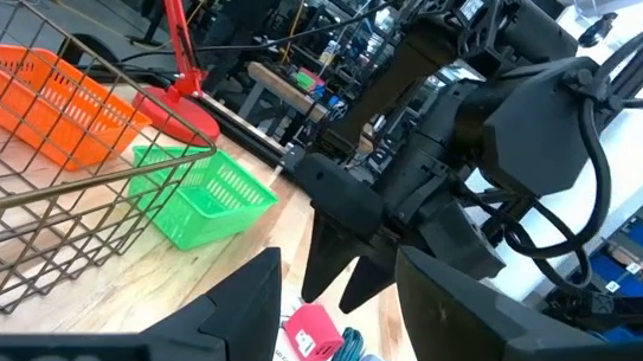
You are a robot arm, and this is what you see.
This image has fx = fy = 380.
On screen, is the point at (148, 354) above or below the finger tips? Below
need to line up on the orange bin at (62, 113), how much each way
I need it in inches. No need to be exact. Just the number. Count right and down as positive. (-9, +0)
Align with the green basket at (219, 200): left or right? left
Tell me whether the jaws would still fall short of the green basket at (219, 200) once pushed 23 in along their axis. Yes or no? No
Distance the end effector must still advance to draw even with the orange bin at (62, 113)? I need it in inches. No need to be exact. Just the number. 10
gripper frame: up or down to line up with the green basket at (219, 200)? down
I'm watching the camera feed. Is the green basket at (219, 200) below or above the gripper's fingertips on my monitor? Above
